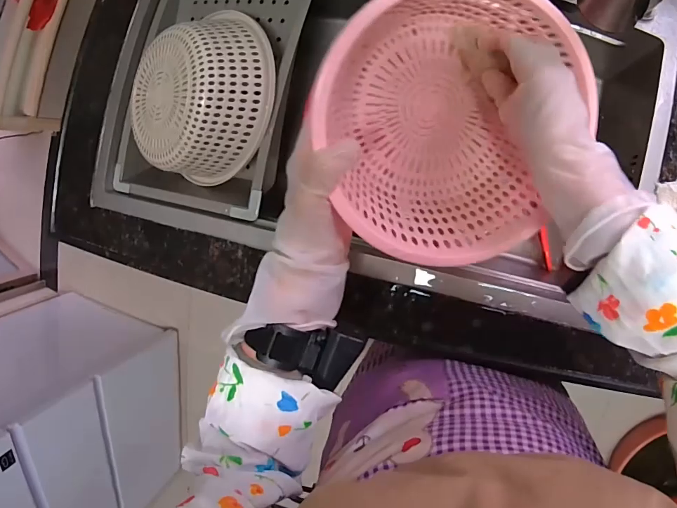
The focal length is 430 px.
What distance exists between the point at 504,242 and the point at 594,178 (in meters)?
0.114

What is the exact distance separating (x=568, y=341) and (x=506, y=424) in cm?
17.1

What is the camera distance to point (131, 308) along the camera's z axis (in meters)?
1.583

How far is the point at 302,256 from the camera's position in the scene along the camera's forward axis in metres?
0.331

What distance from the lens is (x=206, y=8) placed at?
546 millimetres

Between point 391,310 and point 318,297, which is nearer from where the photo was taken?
point 318,297

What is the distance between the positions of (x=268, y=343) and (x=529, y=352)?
0.303m

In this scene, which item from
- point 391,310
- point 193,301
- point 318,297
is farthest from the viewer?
point 193,301

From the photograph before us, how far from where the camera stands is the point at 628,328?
253mm

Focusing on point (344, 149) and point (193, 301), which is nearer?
point (344, 149)

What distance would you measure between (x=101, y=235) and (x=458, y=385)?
53.8 cm

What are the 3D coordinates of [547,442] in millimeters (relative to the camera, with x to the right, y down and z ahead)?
(167, 157, 301)

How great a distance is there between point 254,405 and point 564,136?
311 mm

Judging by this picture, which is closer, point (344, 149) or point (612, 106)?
point (344, 149)

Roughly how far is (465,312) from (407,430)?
0.550 feet

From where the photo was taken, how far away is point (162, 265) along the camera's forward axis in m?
0.559

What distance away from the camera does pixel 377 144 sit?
396 millimetres

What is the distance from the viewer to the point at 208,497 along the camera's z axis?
10.33 inches

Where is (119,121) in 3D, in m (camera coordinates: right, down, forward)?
(-0.336, -0.195, 0.564)

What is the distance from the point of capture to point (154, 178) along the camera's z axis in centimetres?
58.1

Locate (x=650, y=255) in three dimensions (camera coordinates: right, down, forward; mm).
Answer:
(204, -1, 230)

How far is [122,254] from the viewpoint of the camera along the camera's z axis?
1.878 feet

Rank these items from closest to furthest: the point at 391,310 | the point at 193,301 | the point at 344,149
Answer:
the point at 344,149 < the point at 391,310 < the point at 193,301
